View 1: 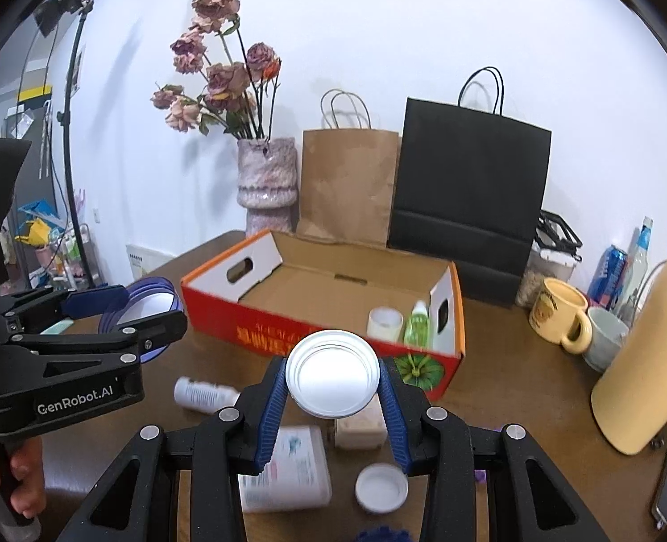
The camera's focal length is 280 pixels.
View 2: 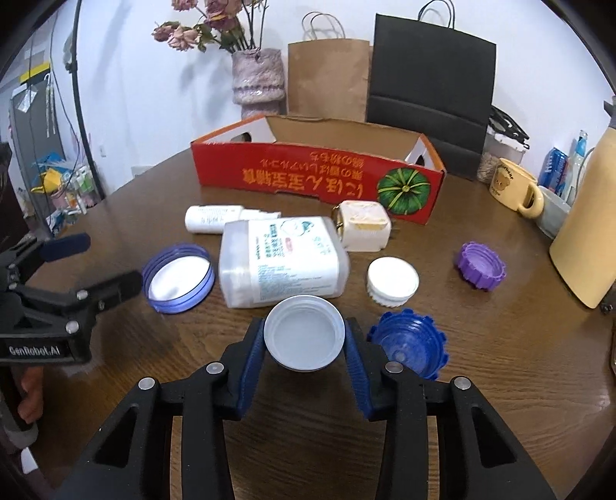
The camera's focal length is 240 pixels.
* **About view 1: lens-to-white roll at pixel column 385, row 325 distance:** 13.0 inches.
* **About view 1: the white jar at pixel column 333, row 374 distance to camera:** 4.2 inches.
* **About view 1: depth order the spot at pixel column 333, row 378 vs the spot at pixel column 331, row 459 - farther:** The spot at pixel column 331, row 459.
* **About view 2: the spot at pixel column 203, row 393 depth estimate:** 2.4 inches.
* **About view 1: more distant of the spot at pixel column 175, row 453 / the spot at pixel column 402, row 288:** The spot at pixel column 402, row 288.
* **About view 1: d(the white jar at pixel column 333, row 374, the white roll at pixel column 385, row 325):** 9.2 inches.
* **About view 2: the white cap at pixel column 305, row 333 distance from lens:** 4.3 inches.
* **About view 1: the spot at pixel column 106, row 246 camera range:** 45.1 inches.
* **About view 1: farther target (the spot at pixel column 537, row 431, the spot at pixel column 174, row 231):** The spot at pixel column 174, row 231.
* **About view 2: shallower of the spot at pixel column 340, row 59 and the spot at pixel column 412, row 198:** The spot at pixel column 412, row 198.
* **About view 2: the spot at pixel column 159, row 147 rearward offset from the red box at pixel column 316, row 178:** 21.4 inches.
